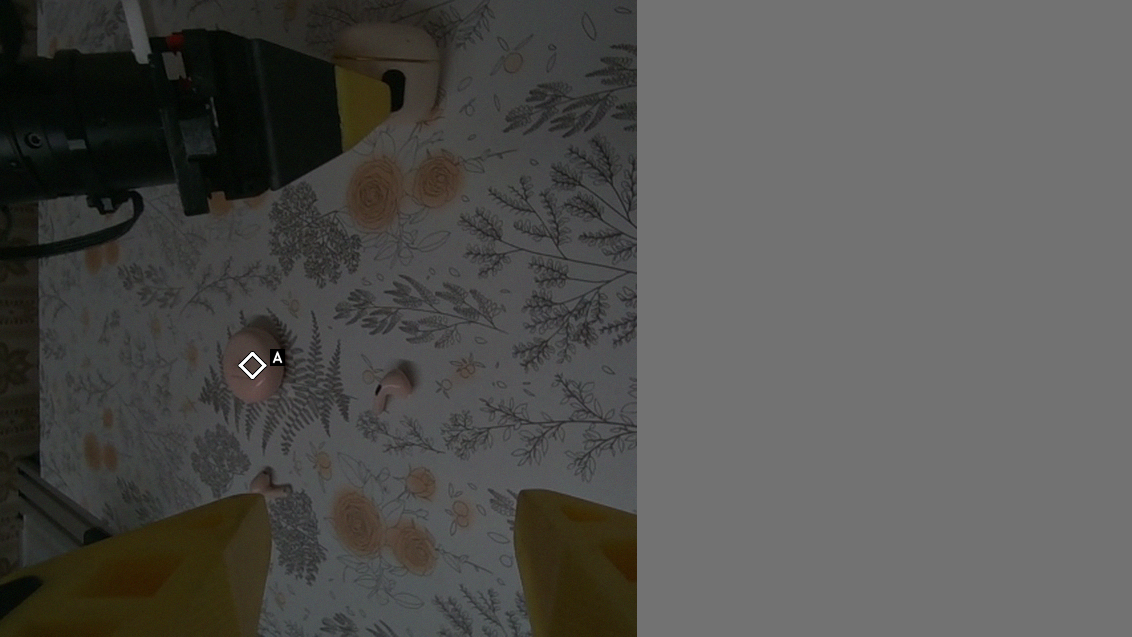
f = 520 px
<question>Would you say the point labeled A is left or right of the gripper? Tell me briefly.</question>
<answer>Going by the photo, left.</answer>
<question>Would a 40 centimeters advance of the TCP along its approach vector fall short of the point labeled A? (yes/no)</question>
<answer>No.</answer>
